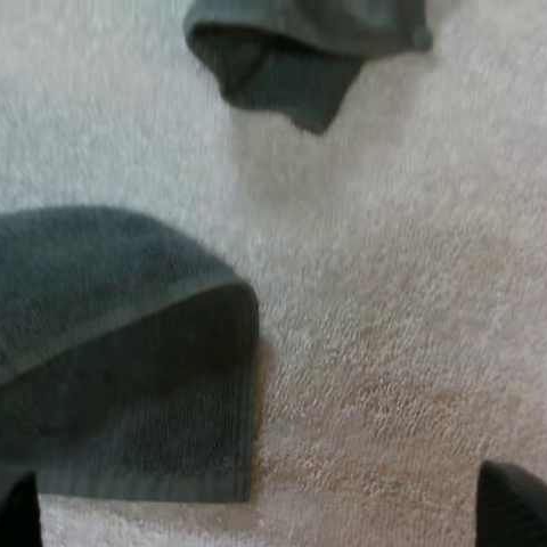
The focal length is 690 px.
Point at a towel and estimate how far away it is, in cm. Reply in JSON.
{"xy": [71, 344], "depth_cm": 33.0}
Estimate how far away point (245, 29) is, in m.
0.344
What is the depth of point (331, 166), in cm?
35.7
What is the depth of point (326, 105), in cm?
36.4
